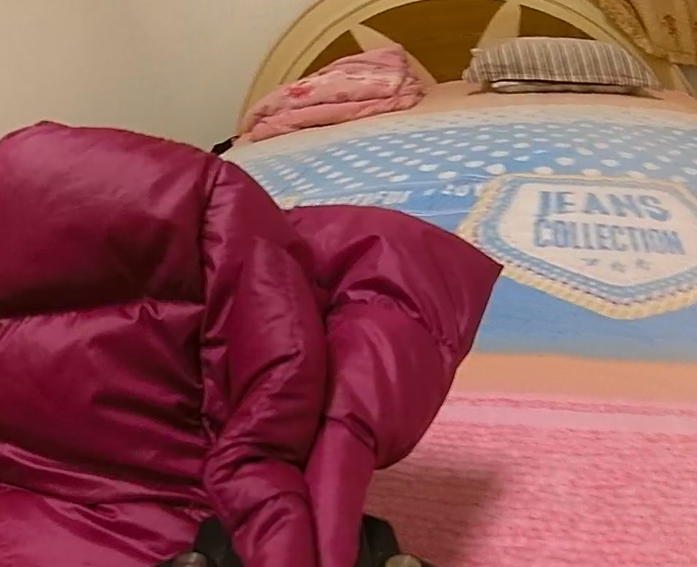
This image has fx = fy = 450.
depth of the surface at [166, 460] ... 3.8 inches
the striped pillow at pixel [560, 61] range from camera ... 45.2 inches
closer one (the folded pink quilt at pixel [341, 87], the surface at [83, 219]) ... The surface at [83, 219]
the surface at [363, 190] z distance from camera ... 26.0 inches
